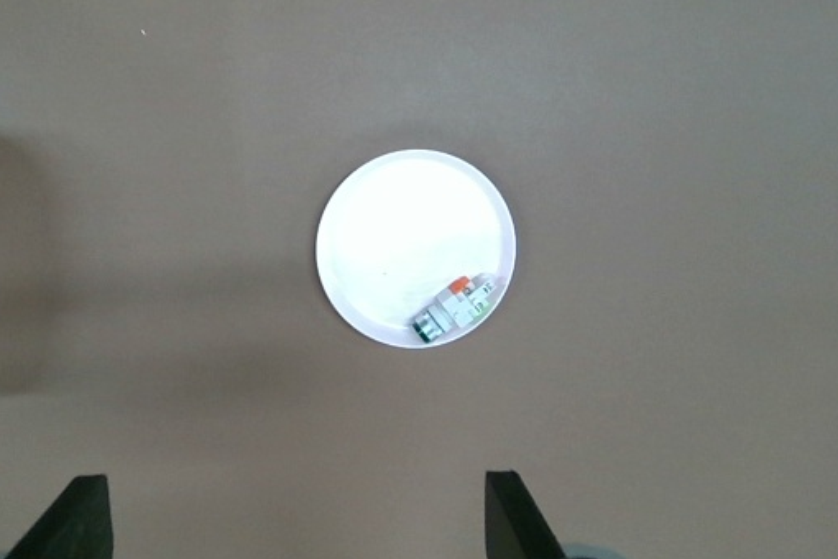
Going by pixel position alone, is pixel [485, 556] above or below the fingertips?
below

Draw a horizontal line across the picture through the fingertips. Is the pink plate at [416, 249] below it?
no

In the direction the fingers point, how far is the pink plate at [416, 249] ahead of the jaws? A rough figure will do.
44 cm

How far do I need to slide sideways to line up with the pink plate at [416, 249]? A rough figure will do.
9 cm to the right

